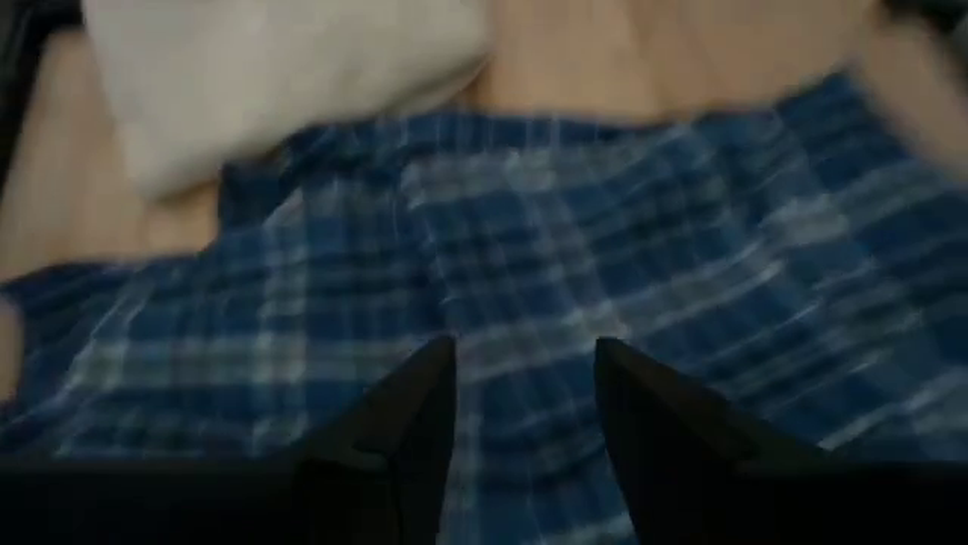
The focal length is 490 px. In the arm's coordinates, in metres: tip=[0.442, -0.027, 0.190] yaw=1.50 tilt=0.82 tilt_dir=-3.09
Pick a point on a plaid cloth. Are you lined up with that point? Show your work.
Plaid cloth: pixel (607, 241)
Where the gripper would land if lowered straight down: (549, 449)
Gap right in the image ≈ 0.041 m
Gap up in the image ≈ 0.119 m
Image right, in the arm's axes = (cos(yaw), sin(yaw)) = (cos(1.50), sin(1.50)) = (0.071, 0.997)
Image up, in the arm's axes = (-sin(yaw), cos(yaw)) = (-0.997, 0.071)
Move = gap right × image right + gap up × image up = 0.041 × (0.071, 0.997) + 0.119 × (-0.997, 0.071) = (-0.116, 0.049) m
Goal = tip + move = (0.442, -0.027) + (-0.116, 0.049) = (0.326, 0.022) m
Distance to move = √((-0.116)² + 0.049²) = 0.126 m
Lined up (within 0.02 m)? 0.126 ≥ 0.02, so no
